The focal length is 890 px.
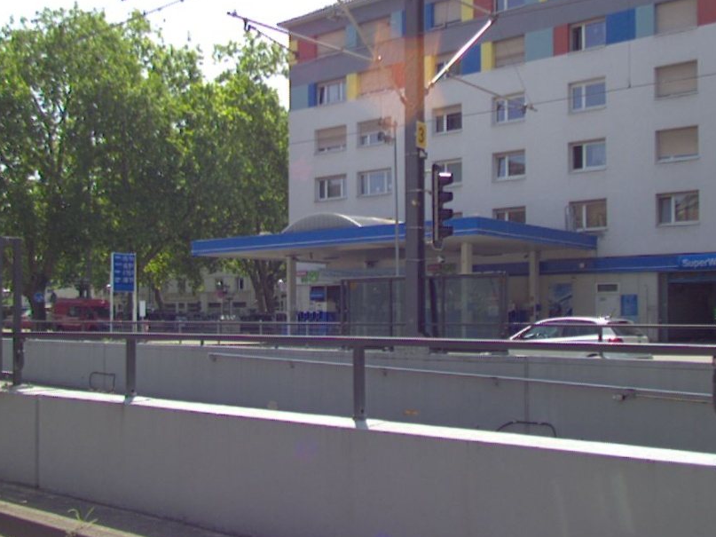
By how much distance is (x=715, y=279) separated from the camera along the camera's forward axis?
3991 centimetres

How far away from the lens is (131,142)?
52.9 m

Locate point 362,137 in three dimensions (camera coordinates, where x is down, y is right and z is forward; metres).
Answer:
(-7.33, 0.19, 51.46)

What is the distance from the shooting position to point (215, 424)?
1542cm

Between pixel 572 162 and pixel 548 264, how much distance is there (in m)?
4.88

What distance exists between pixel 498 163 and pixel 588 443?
35324 millimetres

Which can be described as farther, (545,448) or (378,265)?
(378,265)

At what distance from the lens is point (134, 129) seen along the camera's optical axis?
5866 cm

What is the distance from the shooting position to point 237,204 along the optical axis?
57.6m

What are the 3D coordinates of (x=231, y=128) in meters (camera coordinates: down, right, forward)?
(-9.03, -8.47, 58.55)

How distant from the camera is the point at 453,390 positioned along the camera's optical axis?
44.1 ft

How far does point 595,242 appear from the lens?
139 feet

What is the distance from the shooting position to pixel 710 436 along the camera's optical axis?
11195 millimetres

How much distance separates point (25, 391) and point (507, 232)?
3021cm

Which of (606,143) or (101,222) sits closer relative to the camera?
(606,143)

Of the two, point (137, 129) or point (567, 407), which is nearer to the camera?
point (567, 407)

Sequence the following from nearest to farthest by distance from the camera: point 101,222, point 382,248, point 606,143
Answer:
point 382,248
point 606,143
point 101,222

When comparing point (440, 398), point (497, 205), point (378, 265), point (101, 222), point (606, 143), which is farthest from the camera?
point (101, 222)

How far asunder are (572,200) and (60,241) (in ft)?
104

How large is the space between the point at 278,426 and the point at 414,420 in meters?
2.37

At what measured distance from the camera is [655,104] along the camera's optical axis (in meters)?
41.2

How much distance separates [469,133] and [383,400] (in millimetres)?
34307

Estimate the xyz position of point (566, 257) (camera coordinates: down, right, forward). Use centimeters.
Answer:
(-48, 976, 4268)
